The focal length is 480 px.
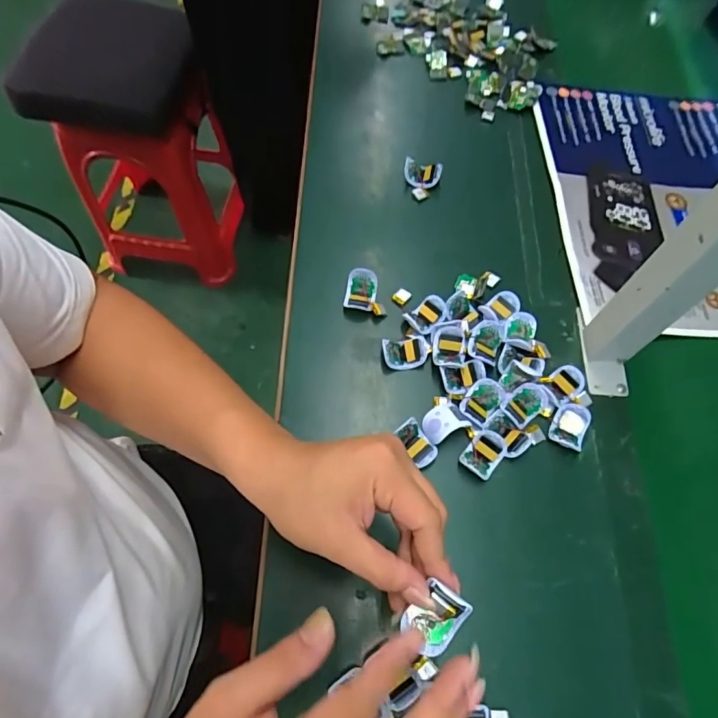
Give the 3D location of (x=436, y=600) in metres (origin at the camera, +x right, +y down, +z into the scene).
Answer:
(0.045, 0.141, 0.266)

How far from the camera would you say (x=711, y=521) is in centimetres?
53.2

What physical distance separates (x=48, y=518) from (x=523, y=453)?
1.163 ft

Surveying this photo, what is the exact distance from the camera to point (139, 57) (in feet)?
3.836

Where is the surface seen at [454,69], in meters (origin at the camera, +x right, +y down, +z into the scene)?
(0.128, -0.378, 0.677)

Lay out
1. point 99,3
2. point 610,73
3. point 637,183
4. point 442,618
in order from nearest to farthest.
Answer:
point 442,618, point 637,183, point 610,73, point 99,3

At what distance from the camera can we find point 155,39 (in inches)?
44.58

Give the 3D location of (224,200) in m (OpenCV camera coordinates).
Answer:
(-0.409, -0.470, 1.544)

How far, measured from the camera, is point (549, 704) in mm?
342

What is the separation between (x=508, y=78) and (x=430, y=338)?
1.366ft

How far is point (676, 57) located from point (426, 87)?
0.483 meters

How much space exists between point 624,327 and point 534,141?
12.92 inches

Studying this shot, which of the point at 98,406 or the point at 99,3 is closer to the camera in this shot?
the point at 98,406

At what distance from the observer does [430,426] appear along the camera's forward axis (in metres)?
0.433

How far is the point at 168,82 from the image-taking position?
120.6 centimetres

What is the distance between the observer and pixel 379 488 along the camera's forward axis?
27.1 centimetres

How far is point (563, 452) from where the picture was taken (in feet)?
1.421

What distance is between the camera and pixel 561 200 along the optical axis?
0.583m

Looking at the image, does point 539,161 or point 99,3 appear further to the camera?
point 99,3

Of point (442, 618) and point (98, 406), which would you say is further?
point (98, 406)

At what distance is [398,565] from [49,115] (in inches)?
44.64

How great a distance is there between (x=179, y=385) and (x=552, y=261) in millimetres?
416

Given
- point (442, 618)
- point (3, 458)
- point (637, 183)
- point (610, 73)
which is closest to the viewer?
point (3, 458)
